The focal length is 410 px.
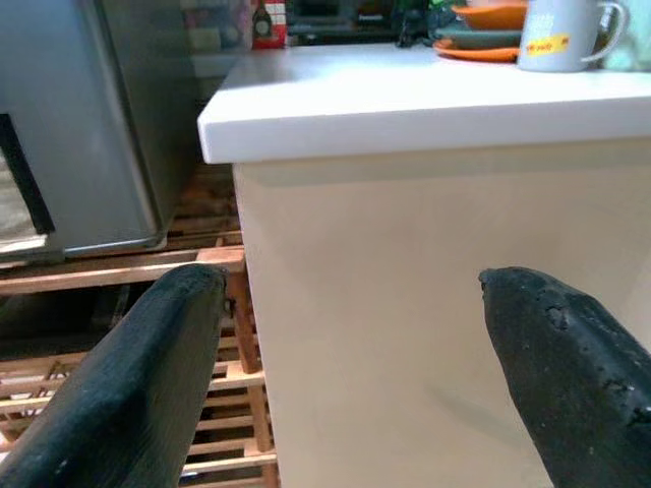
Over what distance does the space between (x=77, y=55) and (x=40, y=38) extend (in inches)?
1.08

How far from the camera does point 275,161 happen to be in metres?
0.35

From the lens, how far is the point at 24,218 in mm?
414

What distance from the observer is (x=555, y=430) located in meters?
0.07

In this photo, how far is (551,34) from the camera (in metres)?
0.47

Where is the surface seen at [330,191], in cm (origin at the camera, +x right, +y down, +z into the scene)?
(0.4, -4.2, 37.0)

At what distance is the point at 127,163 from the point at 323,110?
0.691 feet

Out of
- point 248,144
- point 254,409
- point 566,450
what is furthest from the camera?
point 254,409

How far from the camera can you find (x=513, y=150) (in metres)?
0.36

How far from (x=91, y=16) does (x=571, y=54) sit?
49.4 cm

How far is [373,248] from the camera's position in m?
0.41

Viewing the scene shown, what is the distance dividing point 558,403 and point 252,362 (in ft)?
1.58

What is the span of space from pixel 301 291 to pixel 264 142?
163mm

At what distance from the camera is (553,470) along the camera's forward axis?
0.07m

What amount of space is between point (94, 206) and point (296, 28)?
0.67 m

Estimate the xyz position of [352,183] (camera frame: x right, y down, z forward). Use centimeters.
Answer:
(2.4, -4.9, 36.8)

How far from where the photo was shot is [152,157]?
0.45 metres

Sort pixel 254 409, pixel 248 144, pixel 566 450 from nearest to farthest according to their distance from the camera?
pixel 566 450
pixel 248 144
pixel 254 409

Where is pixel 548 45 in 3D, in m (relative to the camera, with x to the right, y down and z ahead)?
(0.256, -0.221, 0.471)

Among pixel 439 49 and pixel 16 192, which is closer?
pixel 16 192

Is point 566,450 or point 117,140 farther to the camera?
point 117,140

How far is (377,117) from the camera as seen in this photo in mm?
335

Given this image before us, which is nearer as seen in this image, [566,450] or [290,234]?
[566,450]
